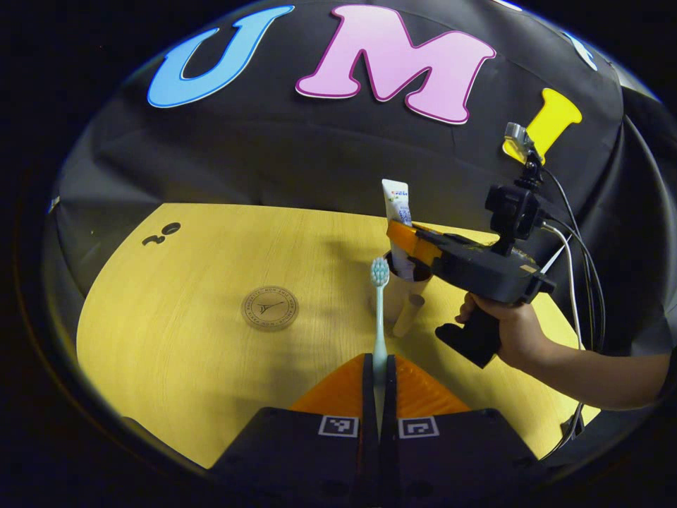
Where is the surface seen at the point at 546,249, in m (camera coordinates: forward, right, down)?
(0.600, 0.798, -0.027)

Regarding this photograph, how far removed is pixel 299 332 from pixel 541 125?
745 mm

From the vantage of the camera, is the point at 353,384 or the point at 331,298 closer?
the point at 353,384

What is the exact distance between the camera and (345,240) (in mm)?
488

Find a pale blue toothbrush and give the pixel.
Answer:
[379,310]

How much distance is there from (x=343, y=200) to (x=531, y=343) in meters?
0.506

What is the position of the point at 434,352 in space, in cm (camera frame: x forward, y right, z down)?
(26.6, 12.8, 15.7)

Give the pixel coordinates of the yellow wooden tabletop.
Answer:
(171, 331)

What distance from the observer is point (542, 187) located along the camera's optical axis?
439 mm

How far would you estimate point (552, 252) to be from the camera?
60.7 cm

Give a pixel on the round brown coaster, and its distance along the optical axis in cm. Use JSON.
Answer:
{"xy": [269, 308], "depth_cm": 31.9}

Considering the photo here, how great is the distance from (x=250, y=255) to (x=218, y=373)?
0.829 feet

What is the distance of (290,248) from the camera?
1.462 feet

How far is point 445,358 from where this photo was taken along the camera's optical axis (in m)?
0.254

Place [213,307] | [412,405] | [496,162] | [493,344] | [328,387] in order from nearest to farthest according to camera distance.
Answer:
[412,405] < [328,387] < [493,344] < [213,307] < [496,162]

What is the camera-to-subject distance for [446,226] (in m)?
0.588

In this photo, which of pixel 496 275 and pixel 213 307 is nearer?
pixel 496 275

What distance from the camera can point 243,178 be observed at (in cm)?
47.8

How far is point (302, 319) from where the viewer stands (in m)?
0.311

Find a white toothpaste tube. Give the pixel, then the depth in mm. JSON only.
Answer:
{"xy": [397, 212], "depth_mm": 255}

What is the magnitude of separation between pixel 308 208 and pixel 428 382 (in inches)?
20.94
